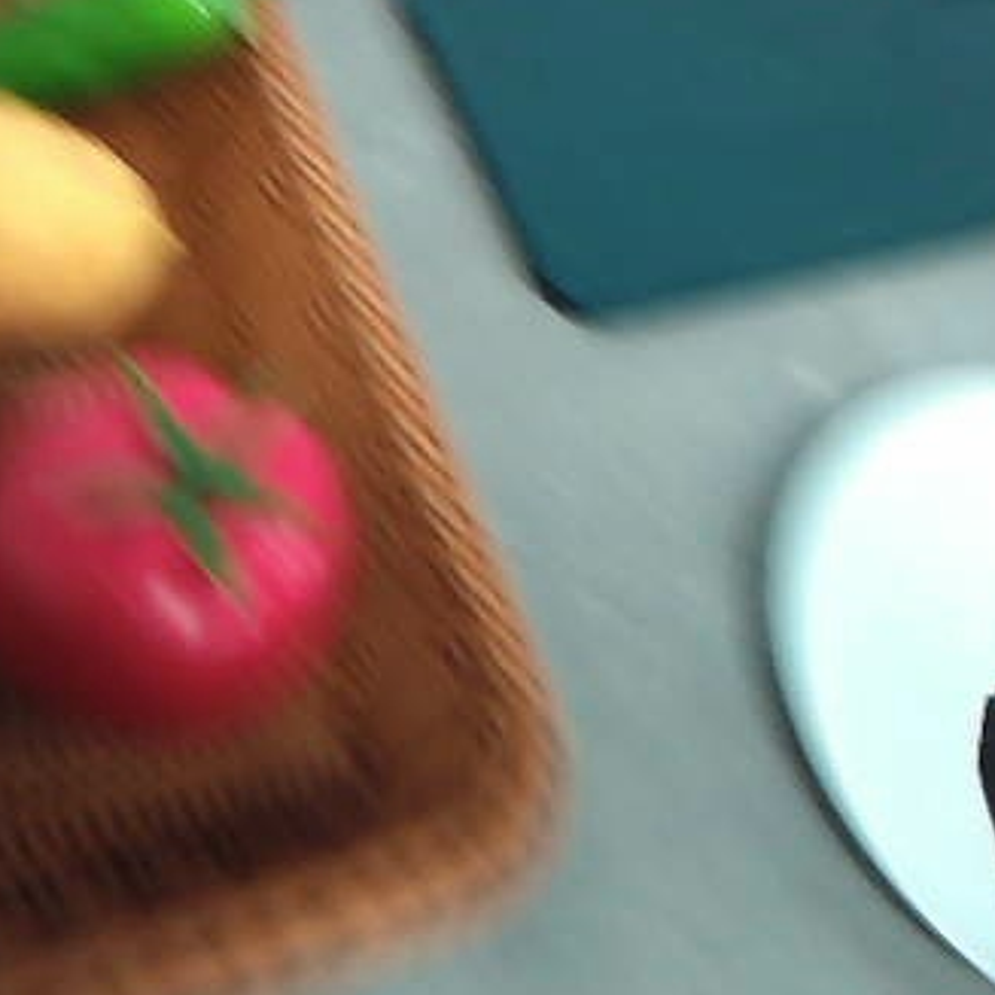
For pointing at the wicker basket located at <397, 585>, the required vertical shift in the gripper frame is down.
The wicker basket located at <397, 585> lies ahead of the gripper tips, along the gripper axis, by 18.2 cm.
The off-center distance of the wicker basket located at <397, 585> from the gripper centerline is 2.0 cm to the left.
